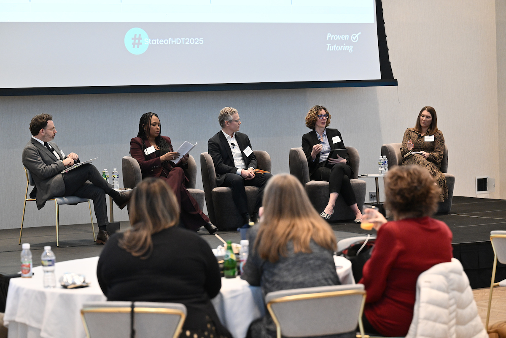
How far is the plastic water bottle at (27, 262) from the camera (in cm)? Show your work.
Edge pixels: (25, 243), (27, 277)
Physical span ≈ 15.4 cm
Span in the image = √((27 - 25)² + (277 - 243)²) = 34 px
Focal length ≈ 1020 px
Distance from the camera = focal length × physical span / span in the image = 1020 × 15.4 / 34 = 462.0 cm
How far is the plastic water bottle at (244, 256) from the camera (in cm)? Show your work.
Edge pixels: (242, 239), (242, 274)
Physical span ≈ 14.9 cm
Span in the image = 274 - 239 = 35 px
Distance from the camera = focal length × physical span / span in the image = 1020 × 14.9 / 35 = 434.2 cm
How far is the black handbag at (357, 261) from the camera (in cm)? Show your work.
Edge pixels: (356, 236), (356, 283)
Physical span ≈ 21.4 cm
Span in the image = 283 - 236 = 47 px
Distance from the camera = focal length × physical span / span in the image = 1020 × 21.4 / 47 = 464.4 cm
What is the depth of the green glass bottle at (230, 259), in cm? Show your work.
Edge pixels: (230, 240), (230, 278)
Physical span ≈ 16.0 cm
Span in the image = 278 - 240 = 38 px
Distance from the camera = focal length × physical span / span in the image = 1020 × 16.0 / 38 = 429.5 cm
